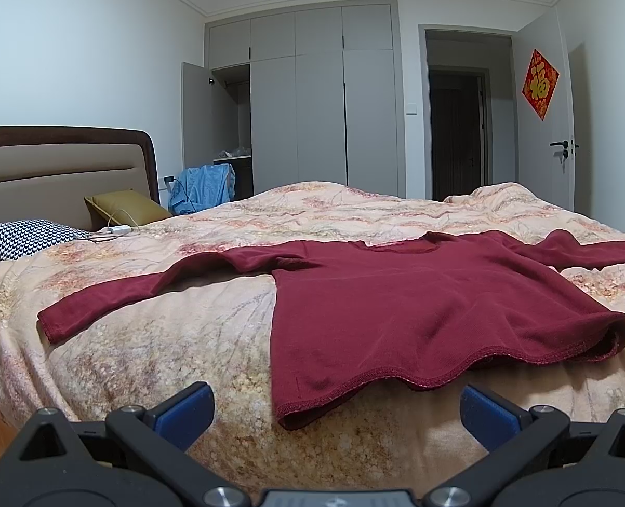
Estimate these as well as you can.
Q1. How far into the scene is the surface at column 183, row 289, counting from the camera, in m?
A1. About 0.505 metres.

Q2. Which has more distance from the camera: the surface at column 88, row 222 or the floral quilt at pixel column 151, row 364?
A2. The surface at column 88, row 222.

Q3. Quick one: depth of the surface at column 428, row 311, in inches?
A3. About 13.9 inches.

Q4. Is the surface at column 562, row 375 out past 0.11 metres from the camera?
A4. Yep.

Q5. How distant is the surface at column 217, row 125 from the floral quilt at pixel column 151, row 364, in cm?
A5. About 355.2 centimetres.

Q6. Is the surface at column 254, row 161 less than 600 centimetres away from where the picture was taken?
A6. Yep.

